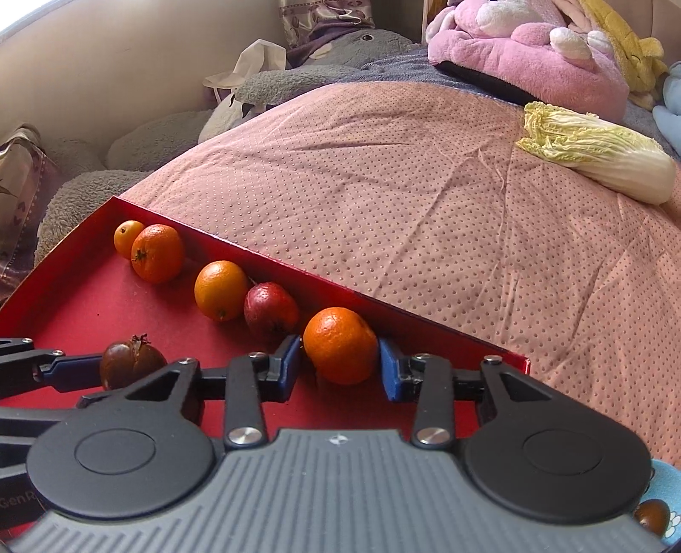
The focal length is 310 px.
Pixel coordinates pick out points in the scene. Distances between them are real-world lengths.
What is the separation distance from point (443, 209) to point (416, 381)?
0.179 meters

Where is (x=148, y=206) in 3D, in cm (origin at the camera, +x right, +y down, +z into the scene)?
(-19.4, -6.1, 27.8)

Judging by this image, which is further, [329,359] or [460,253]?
[460,253]

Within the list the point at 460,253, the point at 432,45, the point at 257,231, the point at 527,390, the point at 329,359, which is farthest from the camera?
the point at 432,45

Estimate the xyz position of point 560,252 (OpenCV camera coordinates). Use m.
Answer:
(0.173, -0.011, 0.206)

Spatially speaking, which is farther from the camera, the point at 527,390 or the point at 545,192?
the point at 545,192

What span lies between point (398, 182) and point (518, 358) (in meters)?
0.185

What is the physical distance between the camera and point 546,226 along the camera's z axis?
0.222 m

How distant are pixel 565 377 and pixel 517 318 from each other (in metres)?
0.050

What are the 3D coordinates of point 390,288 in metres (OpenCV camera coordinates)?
(0.032, 0.013, 0.197)

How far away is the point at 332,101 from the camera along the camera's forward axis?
372mm

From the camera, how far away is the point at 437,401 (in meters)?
0.069

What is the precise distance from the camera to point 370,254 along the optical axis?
216 millimetres

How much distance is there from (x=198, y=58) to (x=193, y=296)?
4.001 ft

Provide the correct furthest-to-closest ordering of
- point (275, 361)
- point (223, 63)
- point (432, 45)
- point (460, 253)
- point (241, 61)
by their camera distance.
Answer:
point (223, 63)
point (241, 61)
point (432, 45)
point (460, 253)
point (275, 361)

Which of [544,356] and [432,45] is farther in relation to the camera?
[432,45]

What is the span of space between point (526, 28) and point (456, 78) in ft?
0.535

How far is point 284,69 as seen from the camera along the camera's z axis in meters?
0.987

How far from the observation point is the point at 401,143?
305 millimetres

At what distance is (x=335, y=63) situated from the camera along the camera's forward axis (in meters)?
0.963

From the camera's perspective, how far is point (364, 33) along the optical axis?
101.0 cm

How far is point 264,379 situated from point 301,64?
4.259ft

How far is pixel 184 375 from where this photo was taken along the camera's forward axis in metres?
0.077
